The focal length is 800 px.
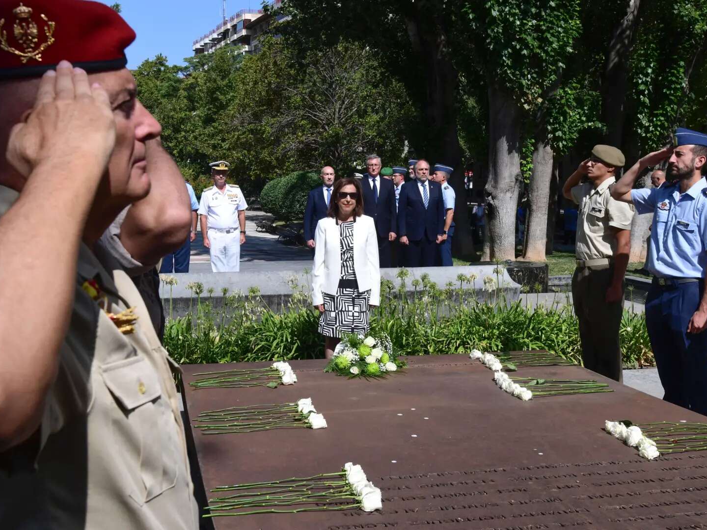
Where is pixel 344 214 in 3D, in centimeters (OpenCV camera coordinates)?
(-9, -48, 762)

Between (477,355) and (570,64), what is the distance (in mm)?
14822

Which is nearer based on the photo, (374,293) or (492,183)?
(374,293)

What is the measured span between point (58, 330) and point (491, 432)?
2.95m

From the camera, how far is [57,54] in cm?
126

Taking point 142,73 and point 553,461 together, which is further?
point 142,73

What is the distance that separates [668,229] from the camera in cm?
587

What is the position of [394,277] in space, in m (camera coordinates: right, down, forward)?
(0.46, 0.14, 9.22)

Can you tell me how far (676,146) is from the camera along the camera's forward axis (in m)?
5.96

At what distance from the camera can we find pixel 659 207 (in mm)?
5984

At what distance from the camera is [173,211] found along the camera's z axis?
5.54ft

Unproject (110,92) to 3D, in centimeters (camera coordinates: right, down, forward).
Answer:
(-40, -28, 130)

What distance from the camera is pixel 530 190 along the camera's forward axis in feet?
60.9

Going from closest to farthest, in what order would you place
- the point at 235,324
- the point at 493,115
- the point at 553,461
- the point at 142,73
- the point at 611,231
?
the point at 553,461 < the point at 611,231 < the point at 235,324 < the point at 493,115 < the point at 142,73

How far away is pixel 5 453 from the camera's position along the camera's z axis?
3.41 feet

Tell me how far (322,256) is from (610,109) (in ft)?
44.0

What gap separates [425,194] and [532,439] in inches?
399

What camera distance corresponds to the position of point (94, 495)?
1216 mm

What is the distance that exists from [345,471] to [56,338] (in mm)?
2226

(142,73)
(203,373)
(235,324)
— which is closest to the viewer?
(203,373)

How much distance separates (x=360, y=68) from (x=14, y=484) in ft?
98.7

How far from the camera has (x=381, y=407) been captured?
4.12 meters

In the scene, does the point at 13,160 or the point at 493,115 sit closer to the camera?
the point at 13,160
